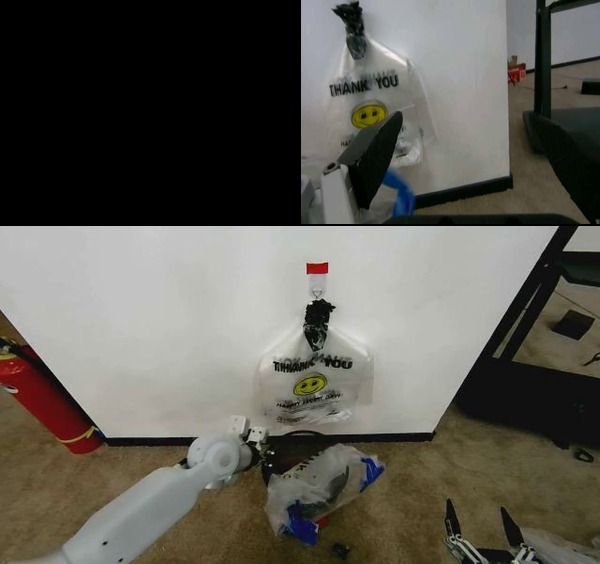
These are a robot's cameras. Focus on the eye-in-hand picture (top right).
Input: Depth to the surface at (517, 60), please. Tell me briefly.
Output: Somewhere near 2864 mm.
Input: In terms of distance from the camera, does the surface at (581, 67) exceed the surface at (493, 137)? Write 1 for yes and 0 for no.
Output: 1
Input: Of the two, the surface at (522, 194) and the surface at (398, 41), which is closest to the camera? Tell me briefly.
Output: Should be the surface at (398, 41).
Input: Camera-to-wall seen at (460, 70) range? Tell me briefly.
Output: Around 561 mm.
Input: how far is it the wall seen at (460, 70) to the surface at (517, 60)
Answer in a sentence.
Output: I get 2703 mm.
